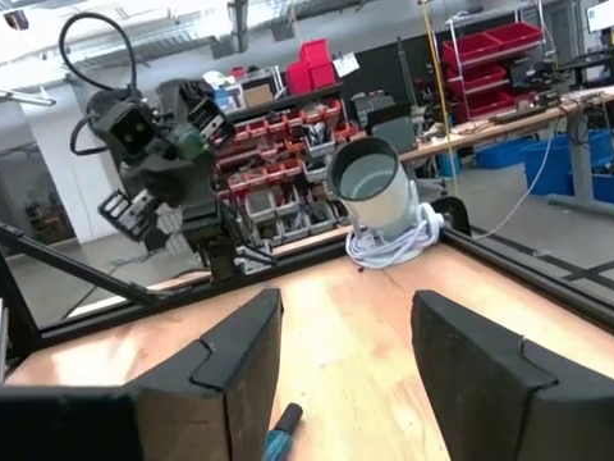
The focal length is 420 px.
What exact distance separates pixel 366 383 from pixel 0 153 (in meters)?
5.71

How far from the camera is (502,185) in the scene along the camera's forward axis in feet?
12.75

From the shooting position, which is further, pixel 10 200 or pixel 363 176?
pixel 10 200

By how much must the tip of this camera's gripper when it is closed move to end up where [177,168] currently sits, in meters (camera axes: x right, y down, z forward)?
(-0.149, -0.086, 0.334)

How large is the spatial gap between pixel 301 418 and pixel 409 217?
1.248ft

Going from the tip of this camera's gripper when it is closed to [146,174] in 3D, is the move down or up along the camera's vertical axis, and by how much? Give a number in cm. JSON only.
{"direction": "up", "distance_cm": 8.0}

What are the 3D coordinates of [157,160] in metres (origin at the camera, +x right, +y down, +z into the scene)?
(-0.163, -0.076, 0.452)

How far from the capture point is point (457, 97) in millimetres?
4479

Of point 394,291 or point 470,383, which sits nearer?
point 470,383

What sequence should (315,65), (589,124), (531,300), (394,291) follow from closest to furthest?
(531,300), (394,291), (315,65), (589,124)

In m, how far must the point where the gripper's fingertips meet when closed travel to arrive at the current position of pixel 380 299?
0.46

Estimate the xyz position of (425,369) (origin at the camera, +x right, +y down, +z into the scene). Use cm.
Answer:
(2.7, 3.2, 9.6)

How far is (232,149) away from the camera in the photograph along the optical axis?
2.40 metres

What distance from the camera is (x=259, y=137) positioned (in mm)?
2367

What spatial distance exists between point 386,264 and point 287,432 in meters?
0.35

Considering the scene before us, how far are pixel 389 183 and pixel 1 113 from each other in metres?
5.60

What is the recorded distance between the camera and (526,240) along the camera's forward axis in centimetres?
264.9

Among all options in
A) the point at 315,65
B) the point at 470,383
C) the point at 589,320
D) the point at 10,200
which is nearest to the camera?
the point at 470,383

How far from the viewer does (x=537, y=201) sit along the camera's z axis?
3.25 metres

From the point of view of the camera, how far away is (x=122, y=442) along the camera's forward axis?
0.04m

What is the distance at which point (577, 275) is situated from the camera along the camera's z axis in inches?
82.57

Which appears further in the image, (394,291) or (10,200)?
(10,200)

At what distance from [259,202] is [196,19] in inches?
133.96

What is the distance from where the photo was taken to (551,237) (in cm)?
259.2

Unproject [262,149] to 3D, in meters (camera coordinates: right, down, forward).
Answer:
(-0.255, -0.466, 2.389)

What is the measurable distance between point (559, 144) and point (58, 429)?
3.58m

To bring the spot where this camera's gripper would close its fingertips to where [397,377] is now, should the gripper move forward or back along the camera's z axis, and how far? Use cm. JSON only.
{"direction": "forward", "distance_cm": 28.1}
